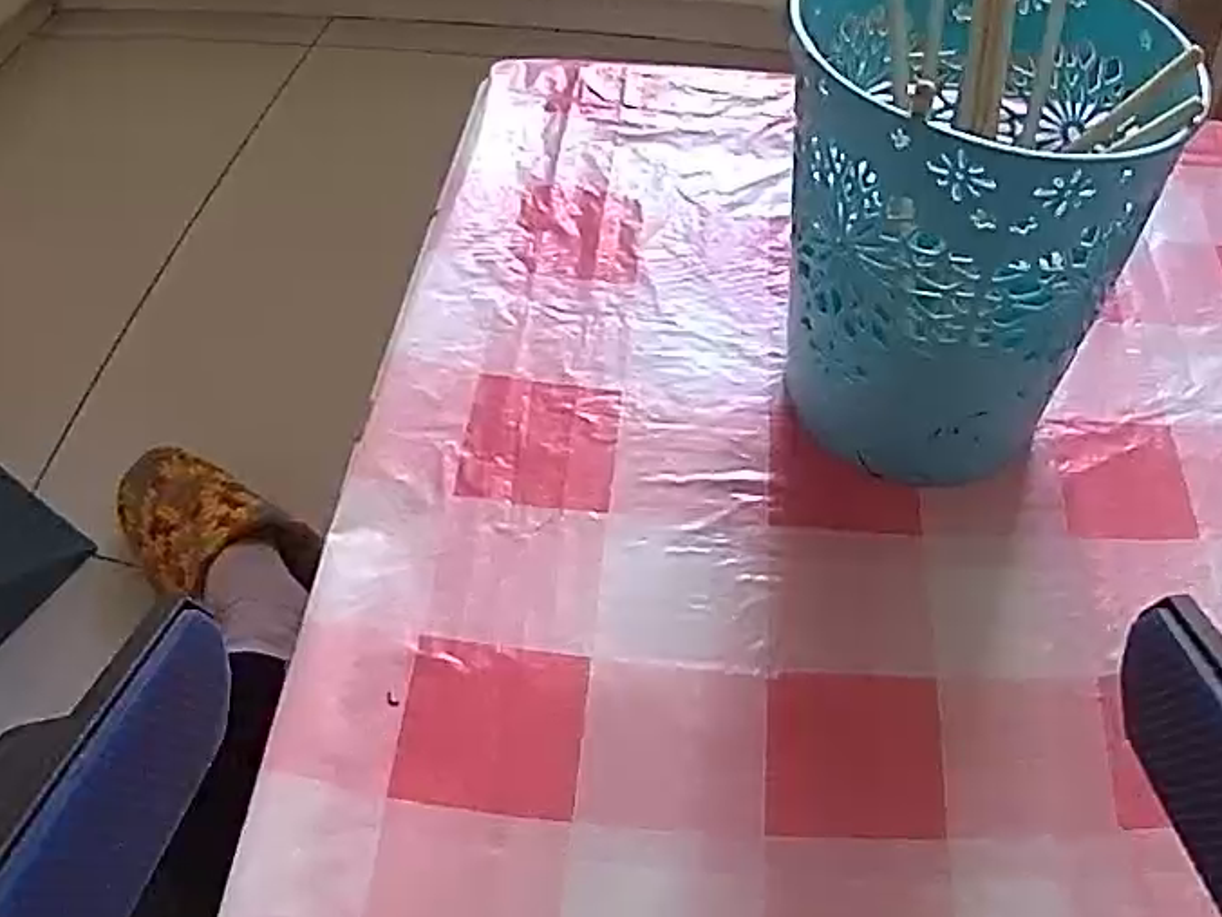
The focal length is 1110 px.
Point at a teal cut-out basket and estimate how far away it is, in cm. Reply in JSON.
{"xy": [951, 274], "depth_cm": 31.2}
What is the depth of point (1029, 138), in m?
0.374
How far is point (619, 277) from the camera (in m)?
0.457
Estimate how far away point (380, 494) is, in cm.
36.8
